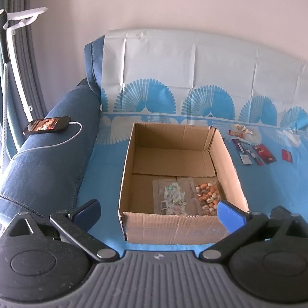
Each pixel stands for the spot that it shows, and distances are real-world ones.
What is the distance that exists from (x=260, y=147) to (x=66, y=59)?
1.115 m

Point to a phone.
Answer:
(46,122)

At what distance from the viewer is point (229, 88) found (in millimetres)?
765

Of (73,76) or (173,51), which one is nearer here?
(173,51)

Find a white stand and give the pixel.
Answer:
(13, 57)

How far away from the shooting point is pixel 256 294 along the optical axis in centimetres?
3.4

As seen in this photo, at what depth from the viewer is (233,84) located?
75.6cm

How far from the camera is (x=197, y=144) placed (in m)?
0.631

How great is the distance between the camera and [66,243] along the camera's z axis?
0.199ft

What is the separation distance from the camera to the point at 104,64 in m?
0.701

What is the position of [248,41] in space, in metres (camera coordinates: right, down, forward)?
(0.499, -0.613, 0.724)

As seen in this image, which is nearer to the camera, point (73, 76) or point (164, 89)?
point (164, 89)

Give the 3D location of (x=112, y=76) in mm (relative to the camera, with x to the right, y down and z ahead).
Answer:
(-186, -342, 726)

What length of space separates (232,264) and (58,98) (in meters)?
1.202

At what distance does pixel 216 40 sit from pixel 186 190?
2.231 ft

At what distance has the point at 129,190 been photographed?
49.7 cm

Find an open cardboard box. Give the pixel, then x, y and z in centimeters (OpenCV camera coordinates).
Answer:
(227, 160), at (21.1, 2.0, 48.5)

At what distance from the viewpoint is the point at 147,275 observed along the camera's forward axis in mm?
48

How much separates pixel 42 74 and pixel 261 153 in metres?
1.280

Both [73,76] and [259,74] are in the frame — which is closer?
[259,74]
